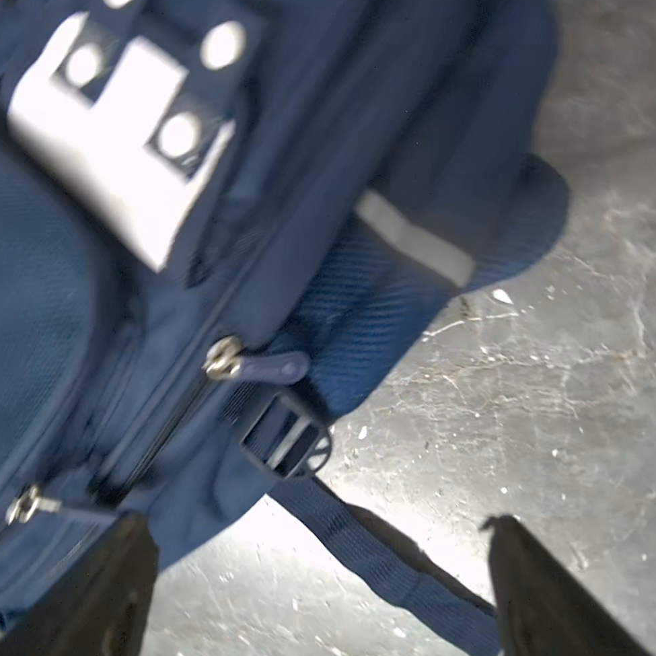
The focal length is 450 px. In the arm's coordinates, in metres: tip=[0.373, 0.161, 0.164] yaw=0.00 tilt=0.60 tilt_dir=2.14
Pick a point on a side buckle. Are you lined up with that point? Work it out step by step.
Side buckle: at (285, 434)
Where the gripper would land if lowered vertically: (431, 389)
Error right in the picture ~ -0.048 m
Error up in the picture ~ -0.006 m
Picture right, in the arm's axes = (cos(yaw), sin(yaw)) = (cos(0.00), sin(0.00)) = (1.000, 0.000)
Picture up, in the arm's axes = (-sin(yaw), cos(yaw)) = (0.000, 1.000)
Move = error right * picture right + error up * picture up = -0.048 * (1.000, 0.000) + (-0.006) * (0.000, 1.000) = (-0.048, -0.006) m
Target = tip + move = (0.373, 0.161) + (-0.048, -0.006) = (0.325, 0.155) m
Distance to move = sqrt((-0.048)**2 + (-0.006)**2) = 0.048 m
Lined up (within 0.02 m)? 0.048 >= 0.02, so no
